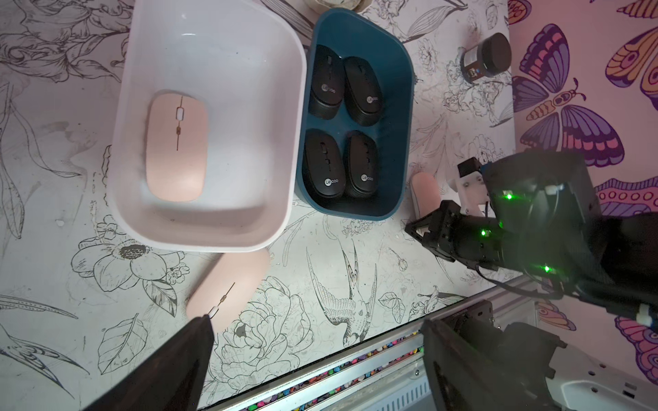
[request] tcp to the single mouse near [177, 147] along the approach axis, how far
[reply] 187mm ahead.
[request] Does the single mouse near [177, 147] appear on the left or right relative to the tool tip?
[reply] Looks like left.
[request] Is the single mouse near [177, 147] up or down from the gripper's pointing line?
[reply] It's up.
